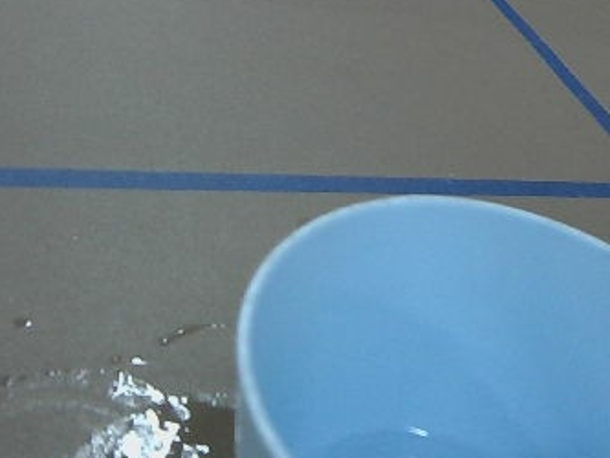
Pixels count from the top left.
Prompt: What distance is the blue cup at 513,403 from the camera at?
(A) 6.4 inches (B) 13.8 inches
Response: A

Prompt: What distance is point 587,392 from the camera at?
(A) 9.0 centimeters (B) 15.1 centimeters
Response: B

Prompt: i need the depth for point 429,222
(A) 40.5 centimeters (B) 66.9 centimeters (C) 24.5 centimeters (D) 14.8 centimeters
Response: D

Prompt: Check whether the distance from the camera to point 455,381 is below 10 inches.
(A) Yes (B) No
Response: A

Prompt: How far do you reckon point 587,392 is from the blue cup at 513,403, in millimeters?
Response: 17 millimeters.

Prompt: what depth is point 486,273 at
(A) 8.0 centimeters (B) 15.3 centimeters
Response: B

